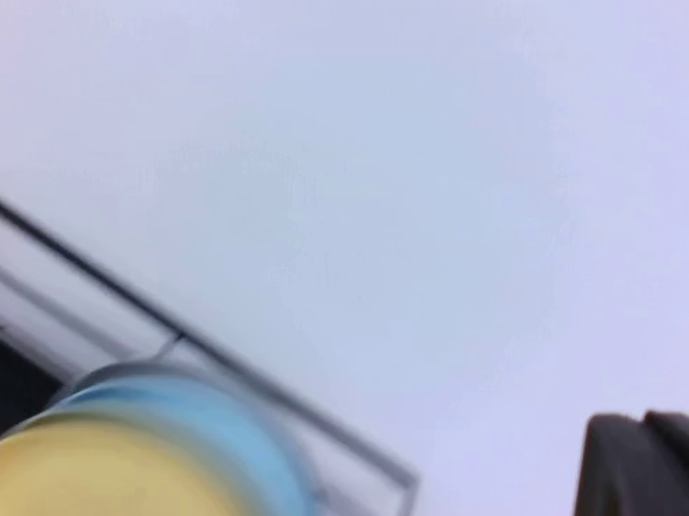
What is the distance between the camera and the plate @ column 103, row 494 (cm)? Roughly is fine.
about 46 cm
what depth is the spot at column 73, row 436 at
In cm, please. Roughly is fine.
about 44 cm
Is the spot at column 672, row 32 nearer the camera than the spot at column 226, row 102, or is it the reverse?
the spot at column 672, row 32
